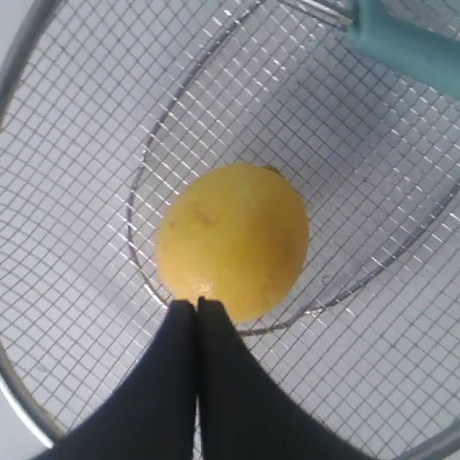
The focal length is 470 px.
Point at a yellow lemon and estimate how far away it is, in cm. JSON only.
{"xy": [234, 241], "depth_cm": 16.1}
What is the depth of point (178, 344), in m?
0.092
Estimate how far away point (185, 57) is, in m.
0.213
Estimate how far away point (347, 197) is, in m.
0.219
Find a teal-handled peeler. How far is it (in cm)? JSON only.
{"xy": [430, 53], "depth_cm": 18.4}
